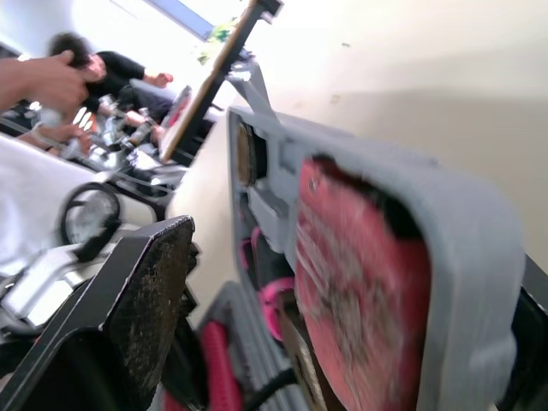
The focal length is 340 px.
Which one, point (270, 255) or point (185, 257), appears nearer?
point (185, 257)

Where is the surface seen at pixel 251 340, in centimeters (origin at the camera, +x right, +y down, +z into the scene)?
(-1.5, 8.7, 21.3)

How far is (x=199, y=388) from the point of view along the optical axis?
211 millimetres

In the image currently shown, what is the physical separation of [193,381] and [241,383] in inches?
1.27

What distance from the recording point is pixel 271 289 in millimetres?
149

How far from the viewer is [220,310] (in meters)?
0.255

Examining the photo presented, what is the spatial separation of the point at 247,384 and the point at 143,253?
6.37 inches

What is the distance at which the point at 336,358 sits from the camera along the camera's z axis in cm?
8.6

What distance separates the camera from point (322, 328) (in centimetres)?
9.4

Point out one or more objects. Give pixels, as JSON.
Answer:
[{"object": "pink tape measure", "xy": [360, 273]}]

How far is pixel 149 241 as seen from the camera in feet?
0.237

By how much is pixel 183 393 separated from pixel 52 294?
10.8cm

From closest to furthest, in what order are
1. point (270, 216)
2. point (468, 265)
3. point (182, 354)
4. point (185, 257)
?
point (468, 265)
point (185, 257)
point (270, 216)
point (182, 354)

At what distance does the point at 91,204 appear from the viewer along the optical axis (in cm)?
28.6

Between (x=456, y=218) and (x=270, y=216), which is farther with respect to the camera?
(x=270, y=216)

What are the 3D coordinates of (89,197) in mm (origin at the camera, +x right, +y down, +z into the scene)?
(-161, -6, 289)

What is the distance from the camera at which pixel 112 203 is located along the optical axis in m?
0.285

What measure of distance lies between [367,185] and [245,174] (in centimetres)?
9.6
